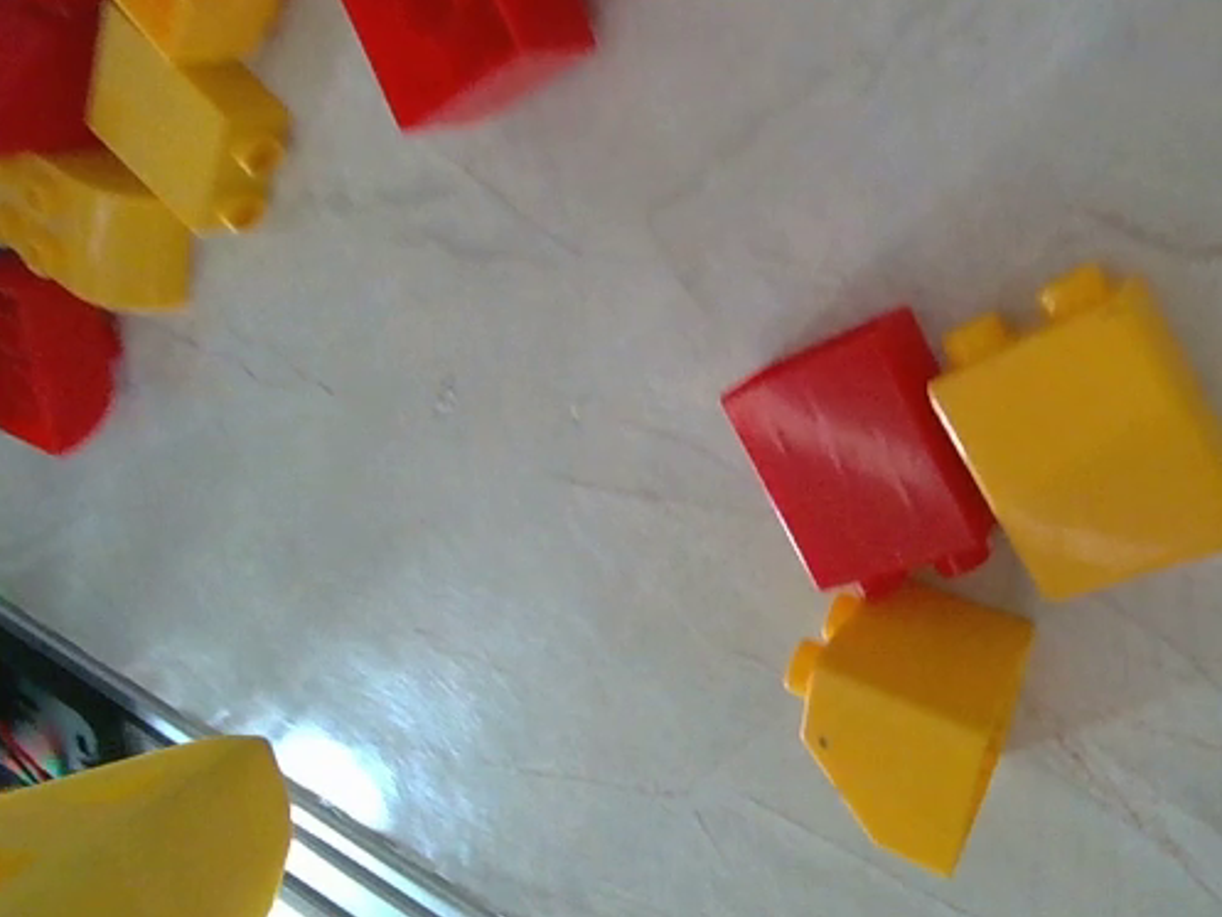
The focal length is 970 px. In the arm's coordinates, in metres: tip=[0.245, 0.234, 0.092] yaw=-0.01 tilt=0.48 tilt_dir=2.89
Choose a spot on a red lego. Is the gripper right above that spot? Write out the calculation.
Red lego: at (849, 451)
Spot straight below the gripper: (950, 512)
Gap right in the image ≈ -0.016 m
Gap up in the image ≈ 0.008 m
Image right, in the arm's axes = (cos(yaw), sin(yaw)) = (cos(-0.01), sin(-0.01)) = (1.000, -0.010)
Image up, in the arm's axes = (-sin(yaw), cos(yaw)) = (0.010, 1.000)
Move = gap right * image right + gap up * image up = -0.016 * (1.000, -0.010) + 0.008 * (0.010, 1.000) = (-0.016, 0.008) m
New position = tip + move = (0.245, 0.234) + (-0.016, 0.008) = (0.229, 0.242) m
Distance to move = sqrt((-0.016)^2 + 0.008^2) = 0.018 m
Lined up (within 0.02 m)? 0.018 < 0.02, so yes
